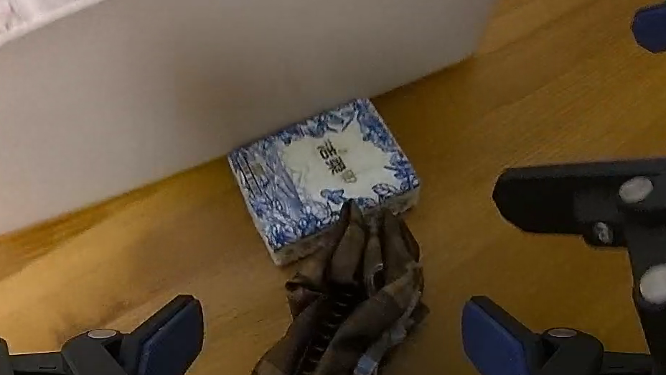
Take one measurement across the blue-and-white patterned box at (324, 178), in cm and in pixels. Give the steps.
Physical size ≈ 6.5 cm
Opposite edges: (248, 212), (399, 146)
Apparent size = sqrt((399 - 248)^2 + (212 - 146)^2) = 165 px
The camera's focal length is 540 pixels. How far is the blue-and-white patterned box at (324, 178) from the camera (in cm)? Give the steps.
Depth = focal length * physical size / apparent size = 540 * 6.5 / 165 = 21.3 cm
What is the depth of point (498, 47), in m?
0.26
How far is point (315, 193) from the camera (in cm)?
20.3
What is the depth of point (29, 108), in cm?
14.5
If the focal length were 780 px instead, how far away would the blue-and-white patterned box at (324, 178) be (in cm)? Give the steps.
Depth = focal length * physical size / apparent size = 780 * 6.5 / 165 = 30.7 cm
